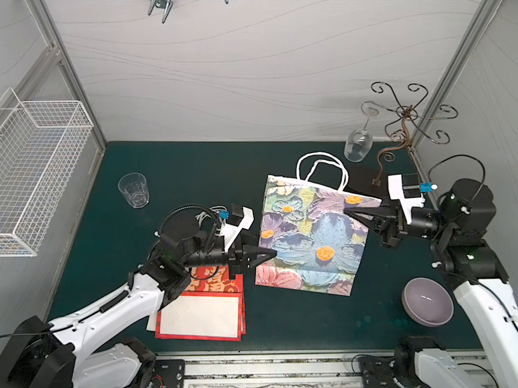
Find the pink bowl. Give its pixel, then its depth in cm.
(425, 301), 84.6 cm
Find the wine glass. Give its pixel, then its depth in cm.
(359, 143), 95.4 cm
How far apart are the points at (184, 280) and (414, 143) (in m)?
1.043
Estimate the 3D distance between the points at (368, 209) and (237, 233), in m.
0.246
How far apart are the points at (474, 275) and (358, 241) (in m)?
0.198
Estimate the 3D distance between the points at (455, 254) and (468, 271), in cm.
2.9
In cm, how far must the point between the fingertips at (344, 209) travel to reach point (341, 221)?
3.0
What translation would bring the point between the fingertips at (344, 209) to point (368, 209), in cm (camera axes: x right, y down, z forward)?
3.5, -0.1, -2.8
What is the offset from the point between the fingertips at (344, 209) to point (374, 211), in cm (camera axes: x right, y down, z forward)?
4.2, 0.0, -3.5
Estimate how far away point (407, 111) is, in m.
0.865
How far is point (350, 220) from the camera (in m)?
0.632
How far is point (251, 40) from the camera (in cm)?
96.0
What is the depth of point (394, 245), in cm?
58.4
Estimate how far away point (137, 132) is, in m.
1.225
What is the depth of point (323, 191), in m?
0.596
